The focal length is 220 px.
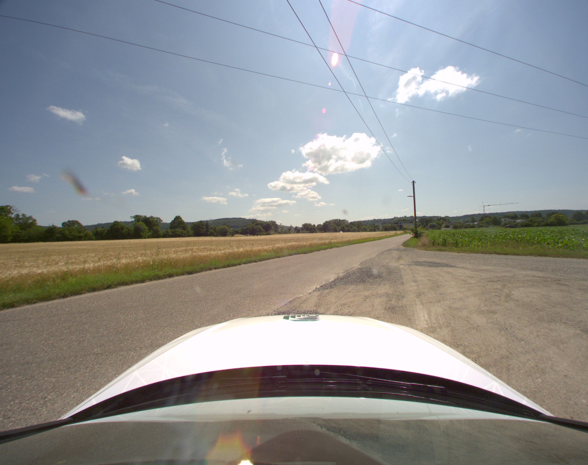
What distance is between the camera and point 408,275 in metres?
6.85

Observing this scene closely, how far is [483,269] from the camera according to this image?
772cm

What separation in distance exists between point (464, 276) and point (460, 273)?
0.37 m

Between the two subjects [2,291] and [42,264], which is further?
[42,264]

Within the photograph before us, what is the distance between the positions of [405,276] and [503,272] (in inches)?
132

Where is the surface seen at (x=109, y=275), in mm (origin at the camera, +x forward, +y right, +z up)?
(6446, -5534, -1291)

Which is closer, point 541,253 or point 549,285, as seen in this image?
point 549,285

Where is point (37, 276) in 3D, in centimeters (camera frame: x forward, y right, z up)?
(622, -738, -127)

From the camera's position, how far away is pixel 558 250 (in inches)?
408

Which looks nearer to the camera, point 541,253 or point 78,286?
point 78,286

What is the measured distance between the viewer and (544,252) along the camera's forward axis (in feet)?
33.2

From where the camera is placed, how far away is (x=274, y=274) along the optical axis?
753cm

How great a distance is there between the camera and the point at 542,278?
20.3ft

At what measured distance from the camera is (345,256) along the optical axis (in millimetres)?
12176

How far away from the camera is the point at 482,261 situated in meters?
9.38

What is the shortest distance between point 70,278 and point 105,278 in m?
1.48

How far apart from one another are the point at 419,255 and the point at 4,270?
16391 mm

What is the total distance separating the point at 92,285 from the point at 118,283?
54cm

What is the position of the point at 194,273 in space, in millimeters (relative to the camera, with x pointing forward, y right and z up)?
(7972, -3771, -1496)

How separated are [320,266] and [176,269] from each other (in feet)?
17.8

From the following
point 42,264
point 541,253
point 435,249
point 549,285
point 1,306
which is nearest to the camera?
point 1,306

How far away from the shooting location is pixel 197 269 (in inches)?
321

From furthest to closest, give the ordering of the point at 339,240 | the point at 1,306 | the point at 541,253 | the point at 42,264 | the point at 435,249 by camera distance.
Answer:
the point at 339,240, the point at 435,249, the point at 541,253, the point at 42,264, the point at 1,306
